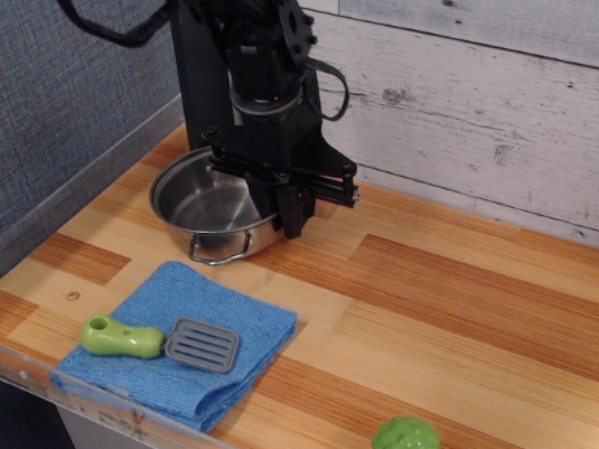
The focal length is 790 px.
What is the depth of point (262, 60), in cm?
41.4
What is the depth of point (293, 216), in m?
0.500
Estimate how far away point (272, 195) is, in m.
0.506
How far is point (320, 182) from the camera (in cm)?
48.4
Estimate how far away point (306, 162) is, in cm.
47.0
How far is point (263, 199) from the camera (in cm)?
49.9
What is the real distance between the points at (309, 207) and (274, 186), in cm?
3.1
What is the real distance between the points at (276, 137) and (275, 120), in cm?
1.3
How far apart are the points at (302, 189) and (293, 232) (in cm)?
4.0
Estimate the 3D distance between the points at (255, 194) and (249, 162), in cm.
2.1
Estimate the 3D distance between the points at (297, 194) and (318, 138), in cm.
3.6
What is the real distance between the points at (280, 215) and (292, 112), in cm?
9.1
